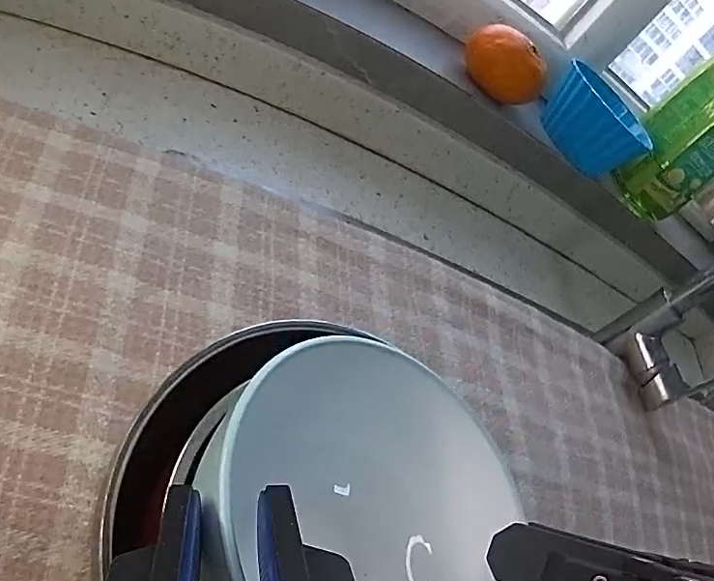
Prompt: If you stretched a string from the spot at (421, 130) straight to the pale blue bowl seen at (365, 469), how long would it be? Round it. Reply in plain English.
Response: Looks like 0.36 meters.

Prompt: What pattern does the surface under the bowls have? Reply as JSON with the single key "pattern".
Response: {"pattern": "plaid"}

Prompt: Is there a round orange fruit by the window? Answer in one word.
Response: Yes

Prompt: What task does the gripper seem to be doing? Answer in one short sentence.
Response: It seems to be gripping the rim of a pale bowl to place it in or lift it from a metal one.

Prompt: depth from camera for the pale blue bowl seen at (365, 469)
Round it. Reply in plain English.
Response: I'd estimate 0.18 meters.

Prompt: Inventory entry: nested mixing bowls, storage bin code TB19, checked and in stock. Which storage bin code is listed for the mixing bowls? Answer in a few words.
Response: Bin code TB19

